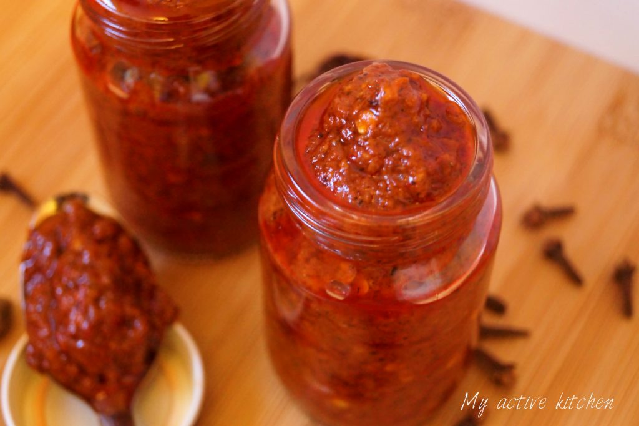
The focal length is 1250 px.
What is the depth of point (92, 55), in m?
0.361
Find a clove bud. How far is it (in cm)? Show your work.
Position in the image: (561, 259)
Edge pixels: (547, 240), (581, 285)
Size in pixels = sqrt((581 - 547)**2 + (285 - 240)**2) = 56 px
Real size ~ 1.8 cm
Depth = focal length * real size / size in pixels = 1250 * 1.8 / 56 = 40.2 cm
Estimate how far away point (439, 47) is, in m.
0.455
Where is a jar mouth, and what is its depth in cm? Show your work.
Position in the image: (369, 219)
Edge pixels: (276, 171), (491, 171)
Size in pixels = 491 - 276 = 215 px
Real size ~ 5.4 cm
Depth = focal length * real size / size in pixels = 1250 * 5.4 / 215 = 31.4 cm
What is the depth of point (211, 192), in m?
0.385
